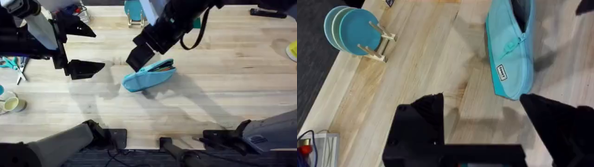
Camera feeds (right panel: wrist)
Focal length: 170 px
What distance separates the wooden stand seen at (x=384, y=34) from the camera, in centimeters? Looks like 47 cm.
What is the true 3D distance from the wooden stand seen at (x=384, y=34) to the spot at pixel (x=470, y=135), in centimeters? Straight line: 35 cm.
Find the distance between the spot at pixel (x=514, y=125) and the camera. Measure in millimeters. It's about 362 mm away.
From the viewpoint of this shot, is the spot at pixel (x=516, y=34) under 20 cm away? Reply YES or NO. NO
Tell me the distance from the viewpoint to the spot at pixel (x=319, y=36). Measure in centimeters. Close to 132 cm.
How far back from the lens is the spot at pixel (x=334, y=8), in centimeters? Estimated at 40 cm.
